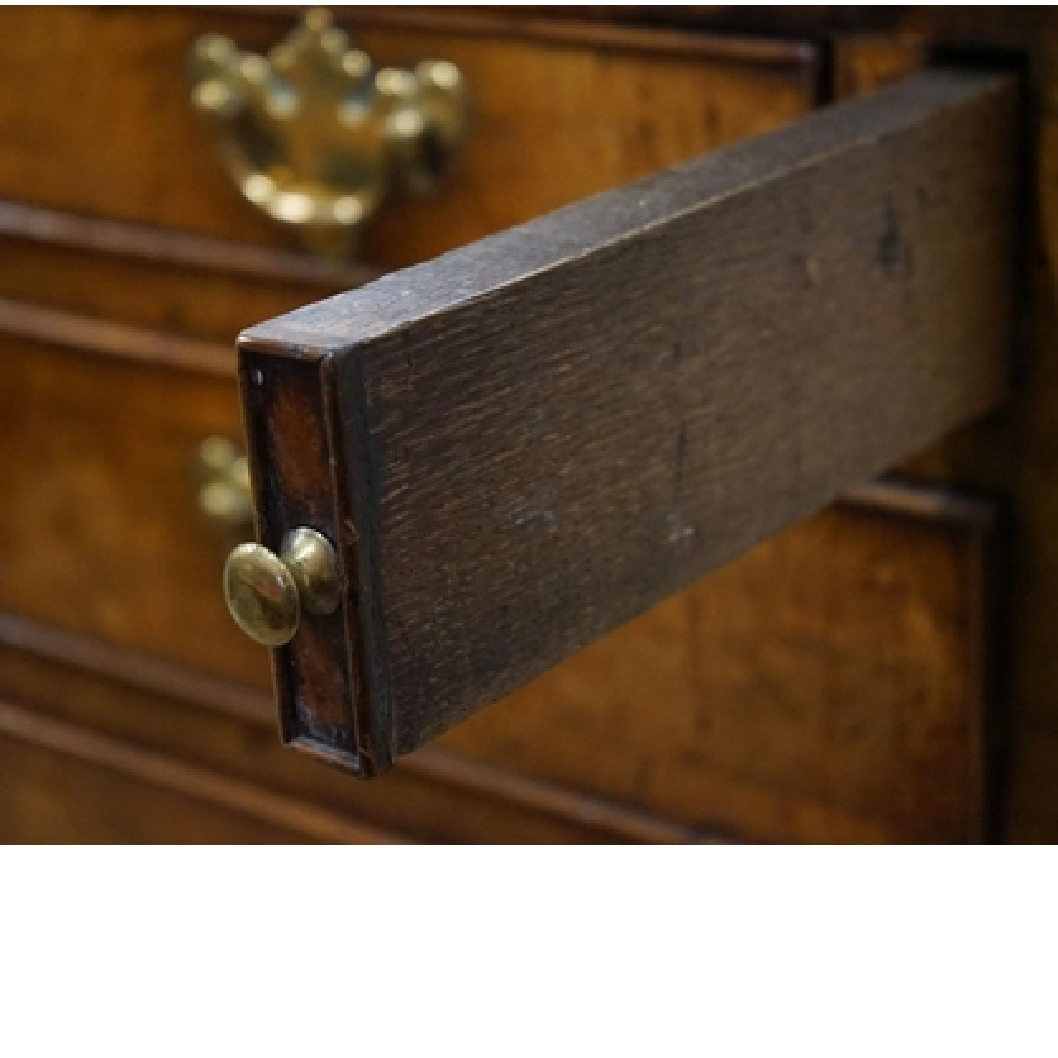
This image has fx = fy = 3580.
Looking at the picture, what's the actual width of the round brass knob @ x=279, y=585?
1.8 cm.
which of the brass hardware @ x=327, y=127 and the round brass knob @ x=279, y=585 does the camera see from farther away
The brass hardware.
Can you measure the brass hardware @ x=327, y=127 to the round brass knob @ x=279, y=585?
28.4 cm.
